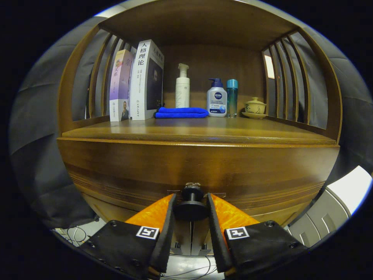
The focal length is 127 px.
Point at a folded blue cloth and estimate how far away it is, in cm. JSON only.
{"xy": [181, 112], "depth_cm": 31.4}
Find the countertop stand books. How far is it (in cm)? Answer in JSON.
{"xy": [138, 84], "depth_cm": 24.5}
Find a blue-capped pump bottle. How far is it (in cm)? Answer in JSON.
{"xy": [217, 99], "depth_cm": 34.7}
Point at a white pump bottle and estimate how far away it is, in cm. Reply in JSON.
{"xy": [182, 87], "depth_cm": 34.2}
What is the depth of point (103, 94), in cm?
25.6
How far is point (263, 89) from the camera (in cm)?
41.4
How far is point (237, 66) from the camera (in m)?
0.392
